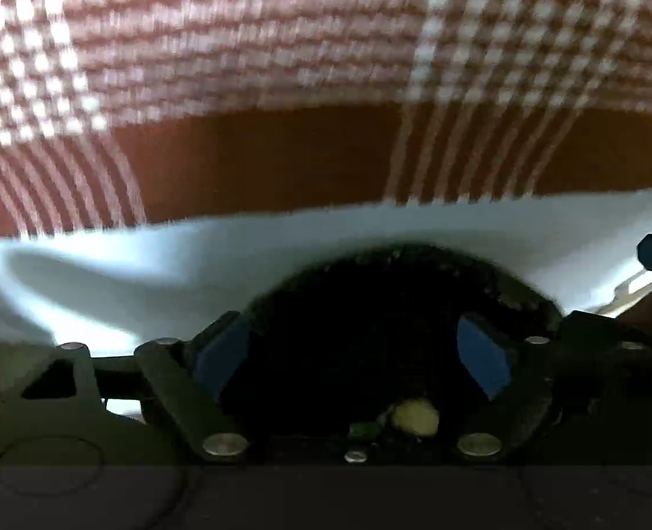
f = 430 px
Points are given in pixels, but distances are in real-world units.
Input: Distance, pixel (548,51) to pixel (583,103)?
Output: Roughly 3.9cm in a straight line.
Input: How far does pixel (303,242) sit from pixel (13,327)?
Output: Around 55.4cm.
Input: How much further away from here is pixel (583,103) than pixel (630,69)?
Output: My estimate is 2.1cm.
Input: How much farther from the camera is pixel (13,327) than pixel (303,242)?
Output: Something like 22.0cm.
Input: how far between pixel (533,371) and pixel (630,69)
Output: 14.2cm
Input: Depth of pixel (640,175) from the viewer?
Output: Pixel (640,175) sits about 20.7cm away.
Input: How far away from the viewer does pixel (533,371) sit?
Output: Roughly 8.8cm.
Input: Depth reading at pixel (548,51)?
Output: 13.3cm.
